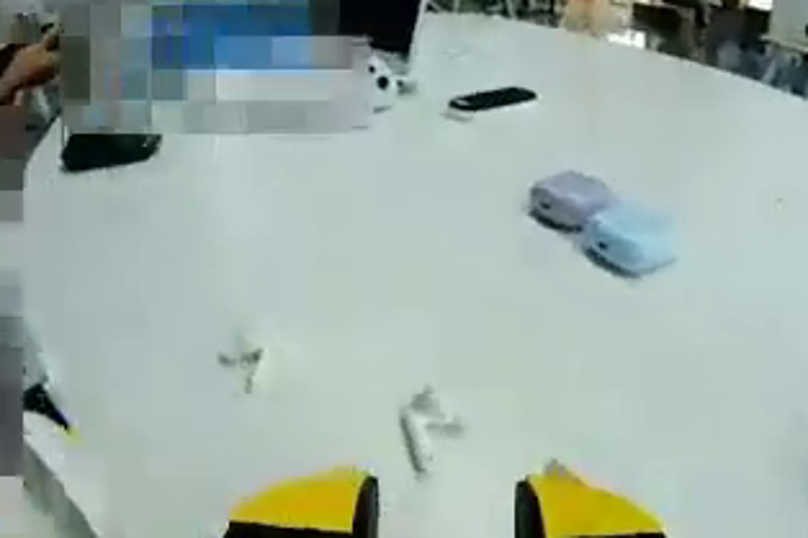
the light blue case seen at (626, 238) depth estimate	287 mm.
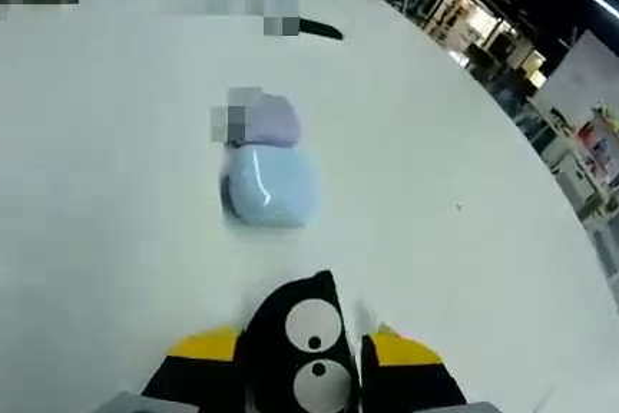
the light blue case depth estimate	157 mm.
